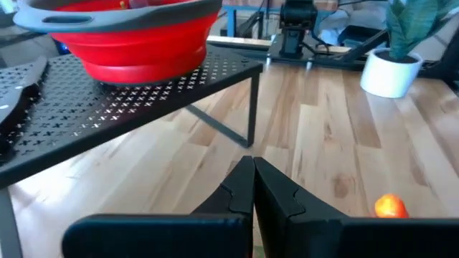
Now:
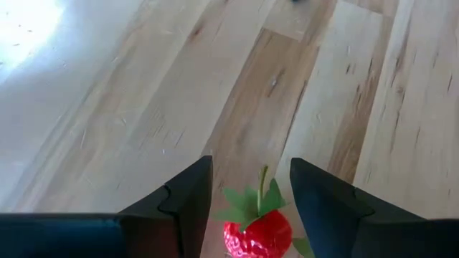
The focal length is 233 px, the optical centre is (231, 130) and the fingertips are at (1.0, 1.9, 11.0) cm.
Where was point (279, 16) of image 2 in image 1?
[239, 155]
